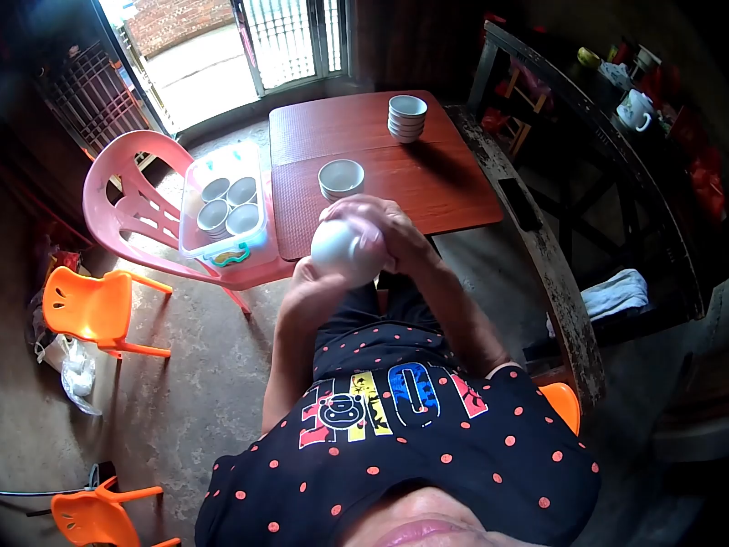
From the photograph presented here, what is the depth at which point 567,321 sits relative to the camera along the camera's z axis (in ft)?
2.01

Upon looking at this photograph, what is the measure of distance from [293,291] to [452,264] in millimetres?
1027

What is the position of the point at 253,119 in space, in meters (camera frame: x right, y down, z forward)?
(-0.685, -0.979, 1.474)

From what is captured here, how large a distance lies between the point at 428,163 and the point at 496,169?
0.26 m

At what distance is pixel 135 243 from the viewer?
1.19 m

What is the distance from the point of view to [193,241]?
2.384 ft

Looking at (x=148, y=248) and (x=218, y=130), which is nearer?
(x=148, y=248)

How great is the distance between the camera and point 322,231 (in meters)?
0.34

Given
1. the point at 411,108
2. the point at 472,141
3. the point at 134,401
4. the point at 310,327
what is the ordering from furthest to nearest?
the point at 134,401
the point at 472,141
the point at 411,108
the point at 310,327

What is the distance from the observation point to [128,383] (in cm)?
93.6

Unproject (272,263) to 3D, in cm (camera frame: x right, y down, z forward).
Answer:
(-25.4, -2.8, 74.5)

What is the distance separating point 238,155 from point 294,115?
0.790ft

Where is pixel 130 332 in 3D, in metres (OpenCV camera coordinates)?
(-1.194, 0.311, 1.046)

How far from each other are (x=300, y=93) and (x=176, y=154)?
1154 mm

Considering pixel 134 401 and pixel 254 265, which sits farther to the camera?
pixel 134 401

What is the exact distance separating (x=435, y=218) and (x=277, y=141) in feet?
1.68

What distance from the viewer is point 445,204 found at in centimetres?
66.1

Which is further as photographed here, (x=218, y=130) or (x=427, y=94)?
(x=218, y=130)

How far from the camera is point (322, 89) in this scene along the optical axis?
148.5cm

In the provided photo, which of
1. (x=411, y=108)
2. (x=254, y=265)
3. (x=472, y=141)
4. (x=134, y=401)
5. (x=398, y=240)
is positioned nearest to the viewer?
(x=398, y=240)

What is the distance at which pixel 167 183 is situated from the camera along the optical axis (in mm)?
1369

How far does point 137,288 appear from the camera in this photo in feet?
3.70

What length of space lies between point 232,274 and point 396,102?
656mm
